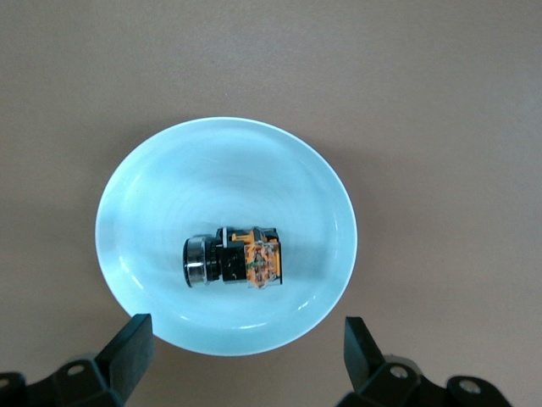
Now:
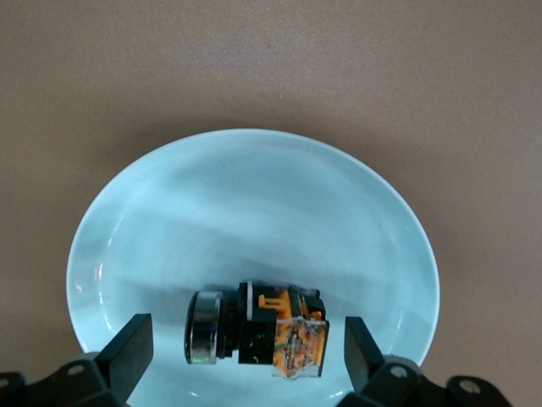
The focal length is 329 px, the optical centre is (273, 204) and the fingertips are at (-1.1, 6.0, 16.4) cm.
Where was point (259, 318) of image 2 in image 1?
[232, 245]
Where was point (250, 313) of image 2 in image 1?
[225, 243]
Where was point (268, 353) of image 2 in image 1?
[242, 269]
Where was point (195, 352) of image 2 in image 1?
[192, 277]
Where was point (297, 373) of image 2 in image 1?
[265, 283]
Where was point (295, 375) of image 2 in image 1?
[264, 285]
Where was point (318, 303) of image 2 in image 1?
[274, 233]
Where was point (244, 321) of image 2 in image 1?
[222, 248]
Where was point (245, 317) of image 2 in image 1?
[222, 246]
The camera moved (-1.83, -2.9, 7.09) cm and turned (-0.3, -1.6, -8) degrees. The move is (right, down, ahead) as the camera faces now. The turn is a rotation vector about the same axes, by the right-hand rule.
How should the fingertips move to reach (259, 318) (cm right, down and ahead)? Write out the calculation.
Match in image 1: (232, 245)
Lens distortion: small
With the camera's turn undone = (232, 245) rotated by (0.3, 1.6, 8) degrees = (236, 238)
Disparity in y = 238 - 318 = -80 px
Pixels from centre = 238 - 204 = 34 px
Depth = (focal length * move down - pixels from centre * move ahead) / disparity = (329 * (-2.9) - 34 * 7.09) / (-80) = (-954.1 - 241.06) / (-80) = -1195.16 / (-80) = 14.9 cm
Right of the camera = (x - centre x) * depth / focal length = (259 - 273) * 14.9 / 329 = -0.6 cm
Down from the camera = (y - centre y) * depth / focal length = (318 - 204) * 14.9 / 329 = 5.2 cm
Offset = (right, down, depth) - fingertips = (-0.6, 5.2, 14.9) - (-1.1, 6.0, 16.4) = (0.5, -0.8, -1.5) cm
Would closing now pinch that exact spot? yes
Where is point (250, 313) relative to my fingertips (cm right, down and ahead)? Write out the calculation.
Match in image 1: (225, 243)
Lens distortion: small
With the camera's turn undone = (225, 243) rotated by (0.3, 1.6, 8) degrees = (230, 235)
Disparity in y = 235 - 313 = -78 px
Pixels from centre = 235 - 204 = 31 px
Depth = (focal length * move down - pixels from centre * move ahead) / disparity = (329 * (-2.9) - 31 * 7.09) / (-78) = (-954.1 - 219.79) / (-78) = -1173.89 / (-78) = 15.0 cm
Right of the camera = (x - centre x) * depth / focal length = (250 - 273) * 15.0 / 329 = -1.0 cm
Down from the camera = (y - centre y) * depth / focal length = (313 - 204) * 15.0 / 329 = 5.0 cm
Offset = (right, down, depth) - fingertips = (-1.0, 5.0, 15.0) - (-1.1, 6.0, 16.4) = (0.1, -1.0, -1.4) cm
Would closing now pinch that exact spot? maybe
